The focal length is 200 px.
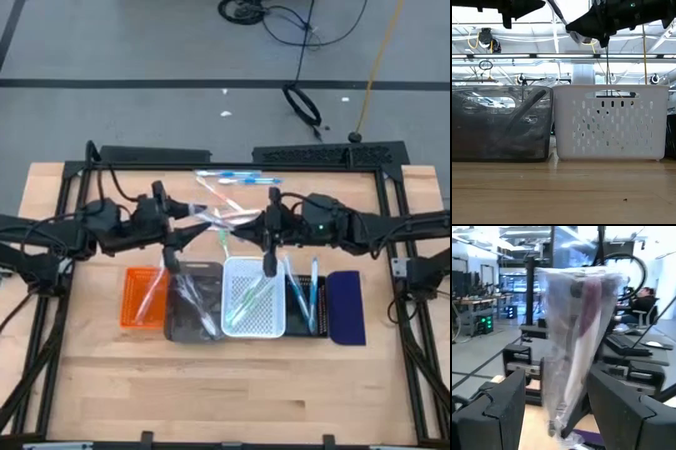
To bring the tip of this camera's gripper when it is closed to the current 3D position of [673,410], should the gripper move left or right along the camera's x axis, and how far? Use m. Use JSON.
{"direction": "right", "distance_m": 0.039}

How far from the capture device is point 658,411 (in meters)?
0.066

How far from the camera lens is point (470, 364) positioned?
2.963m

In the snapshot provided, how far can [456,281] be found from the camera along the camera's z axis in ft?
14.327

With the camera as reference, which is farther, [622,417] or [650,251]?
[650,251]

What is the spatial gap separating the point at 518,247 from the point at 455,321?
2.869 m

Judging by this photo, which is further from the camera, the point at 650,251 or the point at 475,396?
the point at 650,251

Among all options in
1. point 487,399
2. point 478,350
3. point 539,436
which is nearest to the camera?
point 487,399

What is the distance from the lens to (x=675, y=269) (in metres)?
5.885

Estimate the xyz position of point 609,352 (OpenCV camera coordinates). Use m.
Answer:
(0.218, 0.072, 1.019)

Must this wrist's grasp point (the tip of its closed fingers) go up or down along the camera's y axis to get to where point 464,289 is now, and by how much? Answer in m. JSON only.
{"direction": "up", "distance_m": 1.185}

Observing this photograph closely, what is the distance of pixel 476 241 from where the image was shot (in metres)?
5.322

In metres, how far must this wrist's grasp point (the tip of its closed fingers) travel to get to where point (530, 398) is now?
0.585

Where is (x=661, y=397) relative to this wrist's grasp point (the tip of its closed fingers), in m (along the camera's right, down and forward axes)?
(0.277, 0.149, 0.493)

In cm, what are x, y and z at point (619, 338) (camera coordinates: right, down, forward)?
(30.3, 0.2, 117.0)

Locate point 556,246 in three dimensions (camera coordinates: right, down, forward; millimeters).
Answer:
(-43, -472, 1040)

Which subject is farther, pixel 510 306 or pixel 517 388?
pixel 510 306

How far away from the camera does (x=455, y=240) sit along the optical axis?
16.966 feet

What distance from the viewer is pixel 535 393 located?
68.9 cm

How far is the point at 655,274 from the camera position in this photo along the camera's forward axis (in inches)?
233.63

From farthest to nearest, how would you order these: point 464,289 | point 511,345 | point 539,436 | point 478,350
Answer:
point 464,289 → point 478,350 → point 539,436 → point 511,345

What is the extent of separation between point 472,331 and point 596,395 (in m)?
4.837

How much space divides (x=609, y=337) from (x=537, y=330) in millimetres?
403

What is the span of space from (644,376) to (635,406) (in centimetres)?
17.6

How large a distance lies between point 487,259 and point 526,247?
3.869 ft

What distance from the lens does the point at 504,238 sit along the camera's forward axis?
552.1cm

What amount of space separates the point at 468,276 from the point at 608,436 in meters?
5.604
